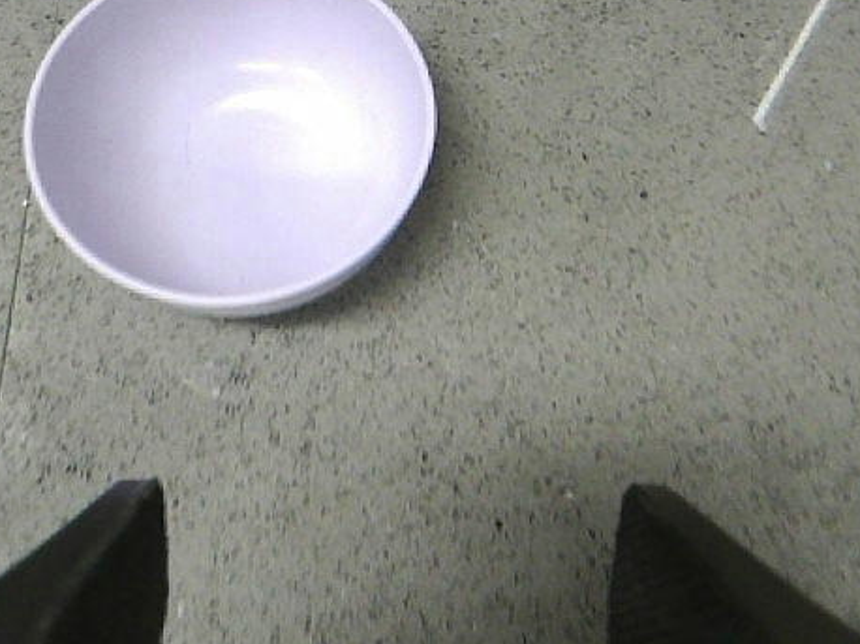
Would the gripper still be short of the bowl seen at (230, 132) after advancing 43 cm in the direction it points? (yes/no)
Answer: no
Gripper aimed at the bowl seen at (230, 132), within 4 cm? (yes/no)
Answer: no
